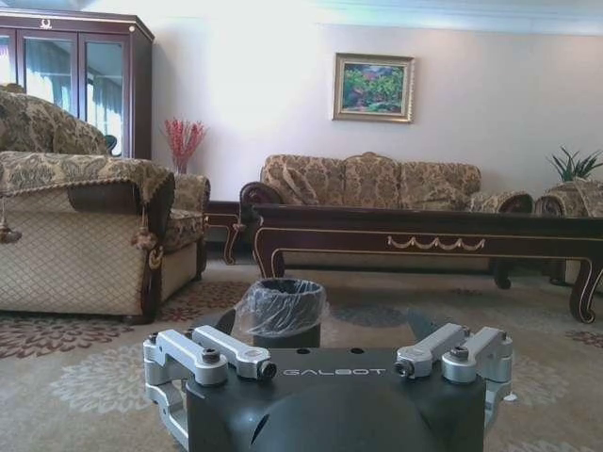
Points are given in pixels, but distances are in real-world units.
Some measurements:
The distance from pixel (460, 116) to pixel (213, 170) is 255 centimeters.
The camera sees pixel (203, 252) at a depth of 237 centimeters.
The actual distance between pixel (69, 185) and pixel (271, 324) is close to 87 centimeters.
